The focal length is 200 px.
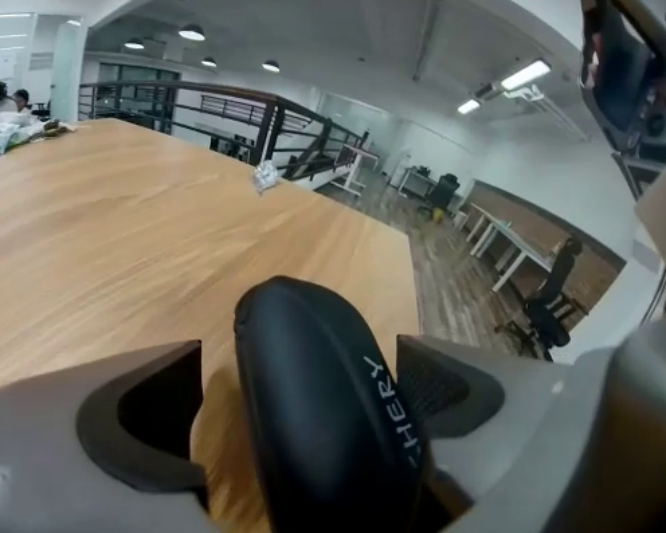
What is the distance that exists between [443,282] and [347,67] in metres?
6.075

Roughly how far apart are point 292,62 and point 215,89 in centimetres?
555.2

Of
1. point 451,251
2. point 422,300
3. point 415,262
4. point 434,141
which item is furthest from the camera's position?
point 434,141

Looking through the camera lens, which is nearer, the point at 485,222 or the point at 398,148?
the point at 485,222

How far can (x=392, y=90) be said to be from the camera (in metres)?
4.390

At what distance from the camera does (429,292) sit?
1.944 metres

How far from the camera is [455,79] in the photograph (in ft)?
10.872

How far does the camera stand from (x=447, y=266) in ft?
8.432

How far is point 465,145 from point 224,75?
8380mm

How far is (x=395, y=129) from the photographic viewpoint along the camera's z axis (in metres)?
5.043

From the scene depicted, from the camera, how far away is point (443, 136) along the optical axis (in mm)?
4690

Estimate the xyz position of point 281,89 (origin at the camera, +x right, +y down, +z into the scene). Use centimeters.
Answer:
(-153.2, -568.1, 491.4)

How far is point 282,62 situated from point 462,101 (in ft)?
17.636

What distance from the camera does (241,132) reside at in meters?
6.318

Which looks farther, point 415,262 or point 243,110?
point 243,110

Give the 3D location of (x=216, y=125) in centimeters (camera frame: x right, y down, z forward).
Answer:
(-455.2, -559.8, 609.0)

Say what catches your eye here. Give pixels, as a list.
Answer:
- glasses case (325, 442)

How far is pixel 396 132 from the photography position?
5075mm
